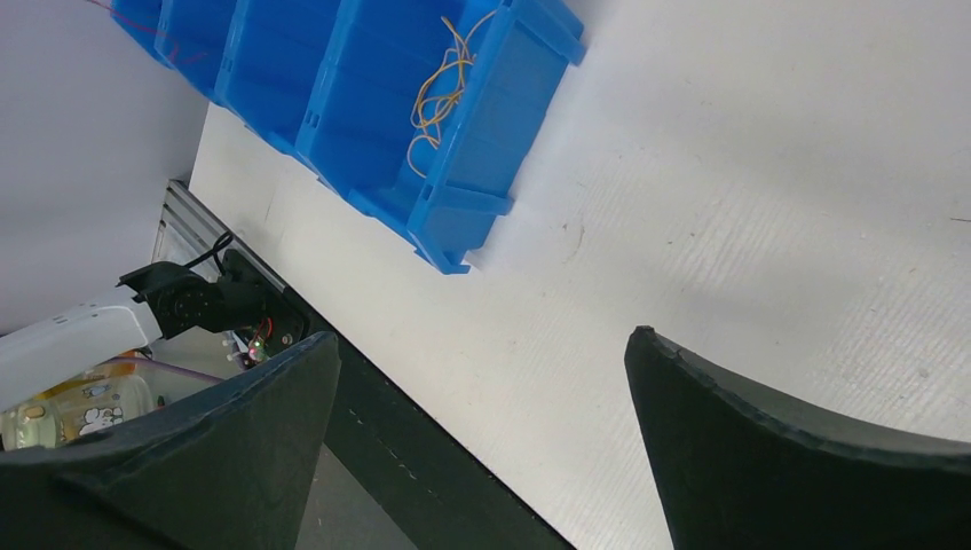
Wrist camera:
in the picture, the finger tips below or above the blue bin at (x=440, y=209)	Below.
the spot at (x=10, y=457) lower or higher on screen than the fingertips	Lower.
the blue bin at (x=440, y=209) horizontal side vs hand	Left.
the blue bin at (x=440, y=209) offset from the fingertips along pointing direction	18.9 cm.
